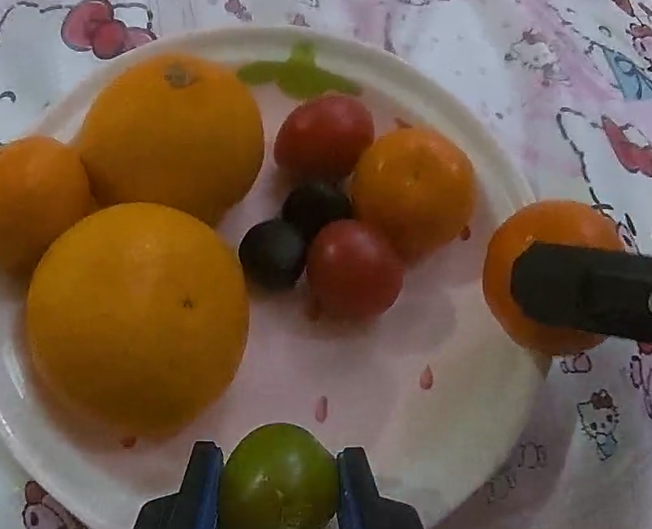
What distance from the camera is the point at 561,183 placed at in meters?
0.20

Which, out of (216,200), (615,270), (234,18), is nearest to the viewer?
(615,270)

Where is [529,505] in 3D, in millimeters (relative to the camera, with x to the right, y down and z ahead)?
(75, 83, 153)

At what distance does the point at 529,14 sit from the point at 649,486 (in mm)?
238

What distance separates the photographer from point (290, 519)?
0.331 ft

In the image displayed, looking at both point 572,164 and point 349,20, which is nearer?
point 572,164

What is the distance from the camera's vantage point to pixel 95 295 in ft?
0.36

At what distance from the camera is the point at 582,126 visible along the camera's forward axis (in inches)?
8.07

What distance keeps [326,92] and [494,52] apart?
0.325 feet

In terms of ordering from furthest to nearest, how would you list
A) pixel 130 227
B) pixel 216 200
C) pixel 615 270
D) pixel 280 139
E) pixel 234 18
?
pixel 234 18
pixel 280 139
pixel 216 200
pixel 130 227
pixel 615 270

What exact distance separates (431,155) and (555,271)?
70 millimetres

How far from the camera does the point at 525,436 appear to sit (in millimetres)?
162

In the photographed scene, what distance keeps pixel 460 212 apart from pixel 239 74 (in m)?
0.10

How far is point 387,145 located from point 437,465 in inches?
4.11

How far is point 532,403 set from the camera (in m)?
0.14

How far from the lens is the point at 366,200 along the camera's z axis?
0.17 m

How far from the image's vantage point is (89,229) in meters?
0.12

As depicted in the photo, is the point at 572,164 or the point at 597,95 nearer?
the point at 572,164

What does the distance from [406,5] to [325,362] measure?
0.19 meters

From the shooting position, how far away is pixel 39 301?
0.11m

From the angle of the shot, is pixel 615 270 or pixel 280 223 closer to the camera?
pixel 615 270

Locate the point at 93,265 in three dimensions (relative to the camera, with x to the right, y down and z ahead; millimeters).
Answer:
(-56, -1, 111)

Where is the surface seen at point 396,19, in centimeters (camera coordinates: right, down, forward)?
(3.7, -12.3, 22.7)
